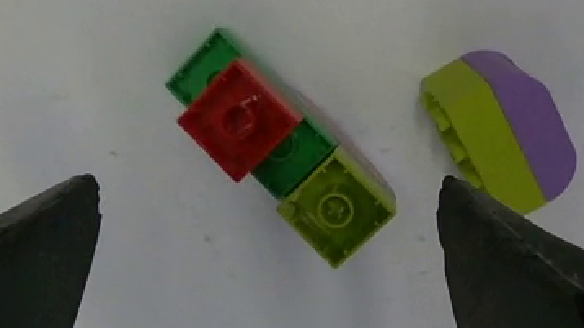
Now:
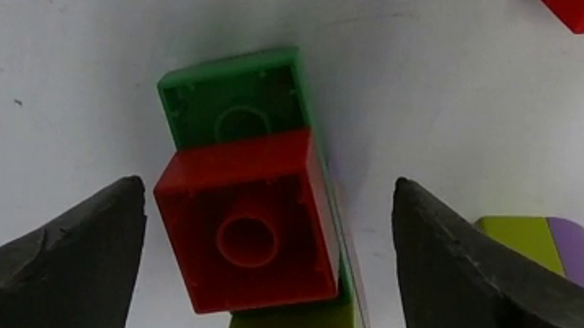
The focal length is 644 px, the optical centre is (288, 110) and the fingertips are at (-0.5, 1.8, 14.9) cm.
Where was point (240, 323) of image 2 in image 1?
[273, 184]
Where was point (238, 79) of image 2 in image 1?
[201, 56]
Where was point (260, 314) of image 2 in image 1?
[270, 165]
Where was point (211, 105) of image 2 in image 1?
[196, 79]
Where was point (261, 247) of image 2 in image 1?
[244, 119]
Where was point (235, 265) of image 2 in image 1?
[237, 139]
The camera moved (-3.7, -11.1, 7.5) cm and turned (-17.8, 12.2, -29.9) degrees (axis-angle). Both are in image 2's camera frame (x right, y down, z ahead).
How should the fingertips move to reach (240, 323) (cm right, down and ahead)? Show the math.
Match in image 1: (273, 184)
Lens distortion: small
Corrected for the turn = (273, 184) rotated by (17.8, -12.2, 29.9) degrees = (153, -66)
Disparity in y = -66 - 323 = -389 px
Pixels from centre = -66 - 110 = -176 px
Depth = (focal length · move down - pixels from centre · move ahead) / disparity = (644 · (-11.1) - (-176) · 7.5) / (-389) = (-7148.4 - (-1320)) / (-389) = -5828.4 / (-389) = 15.0 cm
Right of the camera = (x - centre x) · depth / focal length = (240 - 288) · 15.0 / 644 = -1.1 cm
Down from the camera = (y - centre y) · depth / focal length = (323 - 110) · 15.0 / 644 = 5.0 cm
From the fingertips = (right, down, depth) - fingertips = (-1.1, 5.0, 15.0) - (-0.5, 1.8, 14.9) = (-0.6, 3.2, 0.1) cm
Between the fingers? no
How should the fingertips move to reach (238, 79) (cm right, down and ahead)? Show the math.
Match in image 1: (201, 56)
Lens distortion: small
Corrected for the turn = (201, 56) rotated by (17.8, -12.2, 29.9) degrees = (147, -239)
Disparity in y = -239 - 79 = -318 px
Pixels from centre = -239 - 110 = -349 px
Depth = (focal length · move down - pixels from centre · move ahead) / disparity = (644 · (-11.1) - (-349) · 7.5) / (-318) = (-7148.4 - (-2617.5)) / (-318) = -4530.9 / (-318) = 14.2 cm
Right of the camera = (x - centre x) · depth / focal length = (238 - 288) · 14.2 / 644 = -1.1 cm
Down from the camera = (y - centre y) · depth / focal length = (79 - 110) · 14.2 / 644 = -0.7 cm
From the fingertips = (right, down, depth) - fingertips = (-1.1, -0.7, 14.2) - (-0.5, 1.8, 14.9) = (-0.6, -2.5, -0.7) cm
Between the fingers? no
